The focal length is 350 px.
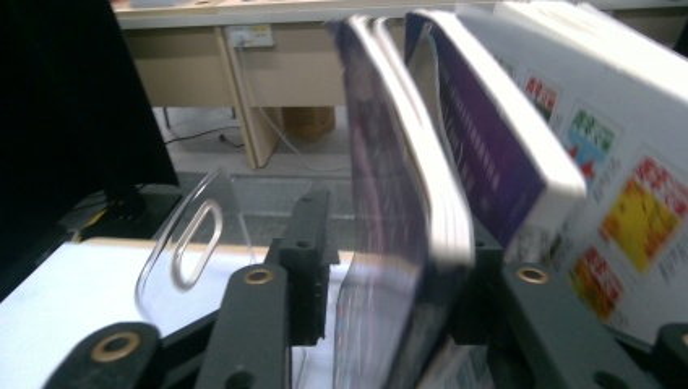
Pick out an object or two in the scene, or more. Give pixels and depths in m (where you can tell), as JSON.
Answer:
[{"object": "thin dark-covered book", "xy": [390, 201]}, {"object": "slotted divider", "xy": [190, 235], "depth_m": 0.262}, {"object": "purple-spined book", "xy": [487, 138]}, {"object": "thick white book", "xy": [617, 162], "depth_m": 0.111}]

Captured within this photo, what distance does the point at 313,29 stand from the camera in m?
1.34

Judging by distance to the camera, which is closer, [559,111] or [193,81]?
[559,111]

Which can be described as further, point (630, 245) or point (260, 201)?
point (260, 201)

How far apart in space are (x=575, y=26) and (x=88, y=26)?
135.5 cm

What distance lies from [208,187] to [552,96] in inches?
9.83

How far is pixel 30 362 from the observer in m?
0.33

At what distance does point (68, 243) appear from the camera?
456mm

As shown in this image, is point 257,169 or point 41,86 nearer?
point 41,86

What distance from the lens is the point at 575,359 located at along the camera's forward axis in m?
0.05

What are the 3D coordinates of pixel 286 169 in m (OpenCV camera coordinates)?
(-0.286, -0.128, 1.763)

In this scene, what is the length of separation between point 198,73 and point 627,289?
1.67m

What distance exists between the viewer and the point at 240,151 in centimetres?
192.6

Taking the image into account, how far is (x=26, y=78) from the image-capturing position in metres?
1.13

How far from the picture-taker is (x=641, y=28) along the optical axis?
117.9cm

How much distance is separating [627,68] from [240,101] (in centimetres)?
159.8

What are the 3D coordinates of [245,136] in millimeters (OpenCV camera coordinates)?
(-464, -275, 1672)

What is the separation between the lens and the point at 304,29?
4.409 feet
